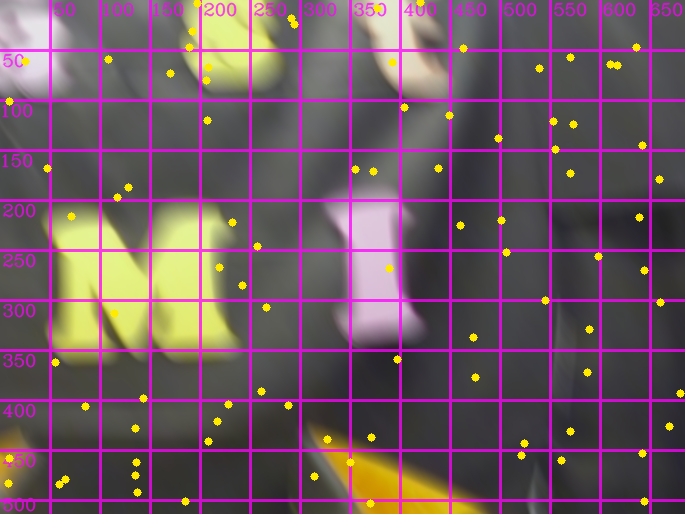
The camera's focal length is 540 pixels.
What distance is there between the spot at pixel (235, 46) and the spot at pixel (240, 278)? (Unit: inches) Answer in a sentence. The 3D distance between the spot at pixel (235, 46) and the spot at pixel (240, 278) comes to 22.6 inches.
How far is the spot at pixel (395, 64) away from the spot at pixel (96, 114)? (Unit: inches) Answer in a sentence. The spot at pixel (96, 114) lies at a distance from the spot at pixel (395, 64) of about 27.1 inches.
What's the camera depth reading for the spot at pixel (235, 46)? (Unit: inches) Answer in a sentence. The spot at pixel (235, 46) appears at a camera distance of 41.6 inches.
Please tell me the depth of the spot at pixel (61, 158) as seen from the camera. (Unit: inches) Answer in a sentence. The spot at pixel (61, 158) has a depth from the camera of 35.6 inches.
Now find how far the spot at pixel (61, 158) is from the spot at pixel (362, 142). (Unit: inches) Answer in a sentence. The Euclidean distance from the spot at pixel (362, 142) to the spot at pixel (61, 158) measures 24.6 inches.
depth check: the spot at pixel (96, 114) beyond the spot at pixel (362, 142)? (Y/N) N
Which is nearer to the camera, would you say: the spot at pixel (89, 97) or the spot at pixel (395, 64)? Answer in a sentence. Depth-wise, of the spot at pixel (89, 97) and the spot at pixel (395, 64), the nearer is the spot at pixel (89, 97).
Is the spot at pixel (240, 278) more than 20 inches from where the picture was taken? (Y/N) Y
